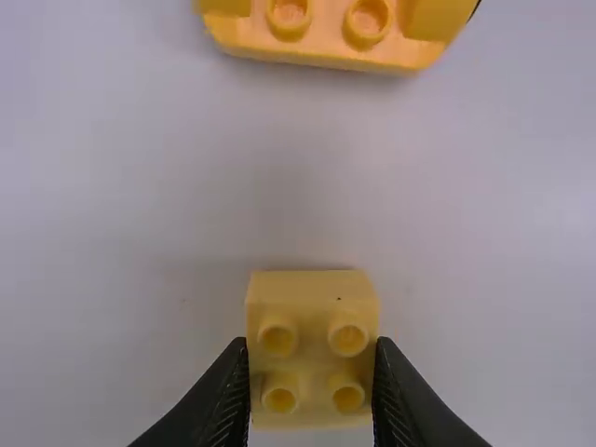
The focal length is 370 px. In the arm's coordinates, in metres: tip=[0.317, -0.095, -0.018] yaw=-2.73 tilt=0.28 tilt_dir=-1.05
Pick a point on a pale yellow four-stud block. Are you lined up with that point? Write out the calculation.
Pale yellow four-stud block: at (311, 307)
Where the gripper would land: (307, 358)
Gap right in the image ≈ 0.001 m
Gap up in the image ≈ 0.018 m
Image right, in the arm's axes = (cos(yaw), sin(yaw)) = (cos(-2.73), sin(-2.73)) = (-0.916, -0.400)
Image up, in the arm's axes = (-sin(yaw), cos(yaw)) = (0.400, -0.916)
Move = gap right × image right + gap up × image up = 0.001 × (-0.916, -0.400) + 0.018 × (0.400, -0.916) = (0.006, -0.017) m
New position = tip + move = (0.317, -0.095) + (0.006, -0.017) = (0.323, -0.112) m
Length of the move = √(0.006² + (-0.017)²) = 0.018 m
Lined up (within 0.02 m)? 0.018 < 0.02, so yes
